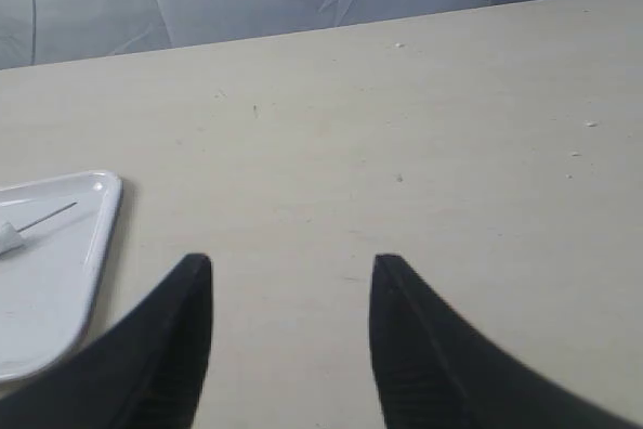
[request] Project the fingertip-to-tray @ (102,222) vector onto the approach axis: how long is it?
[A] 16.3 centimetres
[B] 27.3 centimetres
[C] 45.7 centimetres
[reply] [B]
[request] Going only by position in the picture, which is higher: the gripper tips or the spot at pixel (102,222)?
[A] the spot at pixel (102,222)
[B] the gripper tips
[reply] [A]
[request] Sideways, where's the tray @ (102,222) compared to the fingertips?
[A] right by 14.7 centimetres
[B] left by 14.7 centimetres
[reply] [B]
